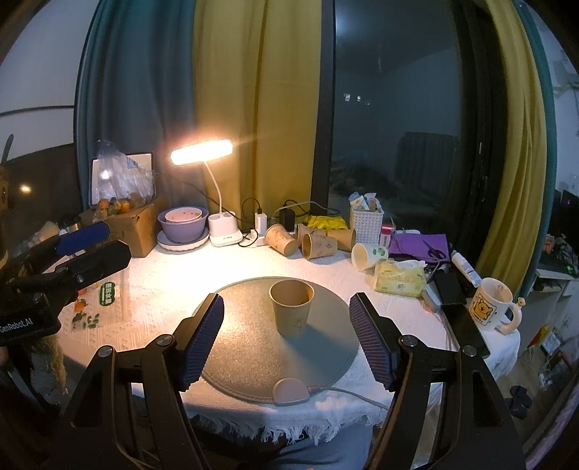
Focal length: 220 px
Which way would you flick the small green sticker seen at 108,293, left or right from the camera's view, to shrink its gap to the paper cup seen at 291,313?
Right.
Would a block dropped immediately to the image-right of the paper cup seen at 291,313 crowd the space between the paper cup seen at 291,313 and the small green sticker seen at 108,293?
No.
